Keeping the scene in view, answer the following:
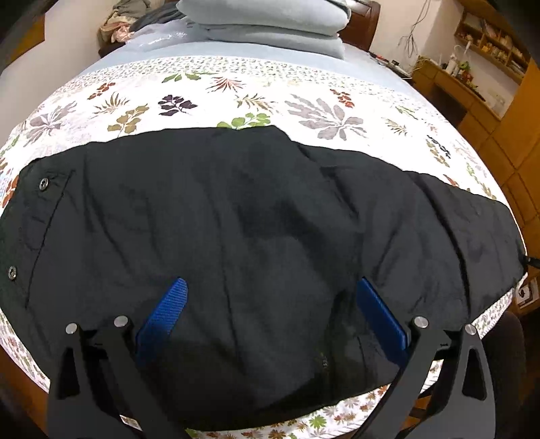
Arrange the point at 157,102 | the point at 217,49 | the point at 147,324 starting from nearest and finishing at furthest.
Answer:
the point at 147,324 < the point at 157,102 < the point at 217,49

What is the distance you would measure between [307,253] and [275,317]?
0.148 ft

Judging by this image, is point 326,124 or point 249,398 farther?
point 326,124

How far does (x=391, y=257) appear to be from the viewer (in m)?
0.144

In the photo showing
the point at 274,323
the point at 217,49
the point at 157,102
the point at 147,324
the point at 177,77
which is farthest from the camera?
the point at 217,49

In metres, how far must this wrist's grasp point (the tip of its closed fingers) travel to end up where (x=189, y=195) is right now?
0.079

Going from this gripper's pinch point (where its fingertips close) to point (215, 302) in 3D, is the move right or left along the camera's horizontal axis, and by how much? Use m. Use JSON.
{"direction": "left", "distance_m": 0.032}

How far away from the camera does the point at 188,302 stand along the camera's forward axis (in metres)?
0.106

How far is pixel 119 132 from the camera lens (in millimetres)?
209

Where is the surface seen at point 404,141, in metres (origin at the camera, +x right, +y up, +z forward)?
(0.271, 0.164, 0.337)

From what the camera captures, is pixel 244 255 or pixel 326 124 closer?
pixel 244 255

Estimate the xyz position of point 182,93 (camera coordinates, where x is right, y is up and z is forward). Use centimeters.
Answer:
(-16.2, 23.4, 29.8)

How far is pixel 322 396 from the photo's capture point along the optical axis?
0.086 m

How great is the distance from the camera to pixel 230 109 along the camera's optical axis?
283 mm

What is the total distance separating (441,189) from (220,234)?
0.271m

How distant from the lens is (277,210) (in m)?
0.135

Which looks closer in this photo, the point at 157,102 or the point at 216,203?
the point at 216,203

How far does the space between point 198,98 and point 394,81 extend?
94.1 centimetres

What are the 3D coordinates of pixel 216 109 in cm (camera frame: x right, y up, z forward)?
(-8.5, 17.3, 27.7)

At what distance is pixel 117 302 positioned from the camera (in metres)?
0.092

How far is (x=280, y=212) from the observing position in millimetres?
135

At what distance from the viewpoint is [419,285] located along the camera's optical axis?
0.457ft

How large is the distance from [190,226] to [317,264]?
3.35 inches

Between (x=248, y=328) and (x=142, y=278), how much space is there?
7.1 cm

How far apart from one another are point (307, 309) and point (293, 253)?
36mm

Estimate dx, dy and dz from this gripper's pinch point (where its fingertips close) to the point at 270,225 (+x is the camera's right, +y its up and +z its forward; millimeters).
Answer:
(0, 33, 3)

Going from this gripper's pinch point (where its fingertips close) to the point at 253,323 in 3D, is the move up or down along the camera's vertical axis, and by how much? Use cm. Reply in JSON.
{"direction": "down", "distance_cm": 2.1}
